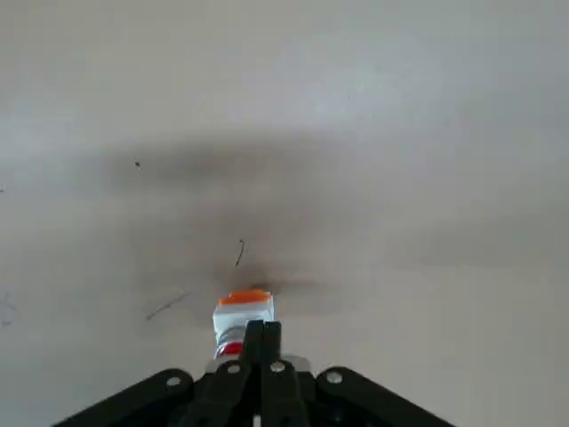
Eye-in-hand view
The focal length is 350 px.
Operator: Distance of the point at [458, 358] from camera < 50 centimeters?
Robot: yes
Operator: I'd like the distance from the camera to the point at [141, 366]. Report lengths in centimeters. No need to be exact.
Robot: ~28 centimeters
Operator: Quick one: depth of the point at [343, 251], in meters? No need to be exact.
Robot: ~0.26 meters
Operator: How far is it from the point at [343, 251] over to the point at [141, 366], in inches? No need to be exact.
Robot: ~8 inches
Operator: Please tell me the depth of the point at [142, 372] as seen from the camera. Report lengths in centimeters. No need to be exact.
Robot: ~29 centimeters
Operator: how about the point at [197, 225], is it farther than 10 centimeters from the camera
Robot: yes
